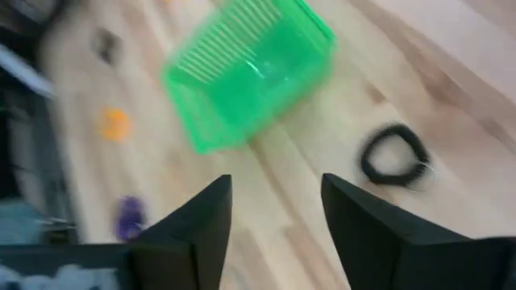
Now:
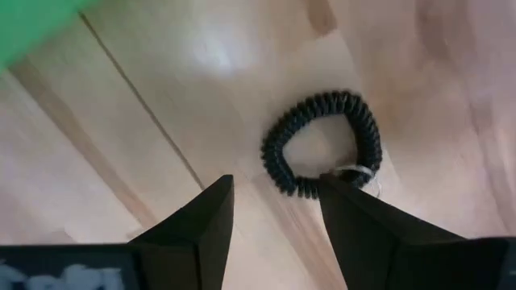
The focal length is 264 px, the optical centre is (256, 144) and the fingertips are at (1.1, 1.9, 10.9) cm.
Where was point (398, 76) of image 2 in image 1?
[427, 116]
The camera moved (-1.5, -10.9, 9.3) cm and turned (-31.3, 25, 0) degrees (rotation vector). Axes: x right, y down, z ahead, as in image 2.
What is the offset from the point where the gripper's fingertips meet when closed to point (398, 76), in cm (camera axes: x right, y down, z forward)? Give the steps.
In image 1: (427, 116)
Lens distortion: small
Without the rotation = (427, 116) rotated by (31.3, -25, 0) degrees = (310, -37)
Parallax in y = -37 - 76 = -113 px
Pixels from centre = -37 - 144 = -181 px
Depth = (focal length * move down - pixels from centre * move ahead) / parallax = (264 * (-10.9) - (-181) * 9.3) / (-113) = (-2877.6 - (-1683.3)) / (-113) = -1194.3 / (-113) = 10.6 cm
Right of the camera = (x - centre x) * depth / focal length = (398 - 256) * 10.6 / 264 = 5.7 cm
Down from the camera = (y - centre y) * depth / focal length = (76 - 144) * 10.6 / 264 = -2.7 cm
From the fingertips = (right, down, depth) - fingertips = (5.7, -2.7, 10.6) - (1.1, 1.9, 10.9) = (4.6, -4.6, -0.3) cm
Between the fingers? no
